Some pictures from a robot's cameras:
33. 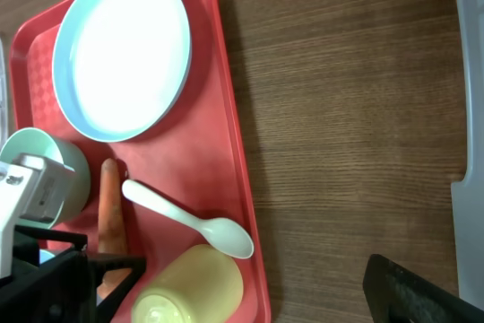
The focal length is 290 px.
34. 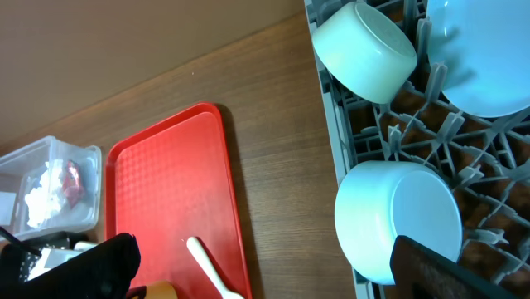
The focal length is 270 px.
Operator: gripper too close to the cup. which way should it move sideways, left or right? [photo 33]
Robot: right
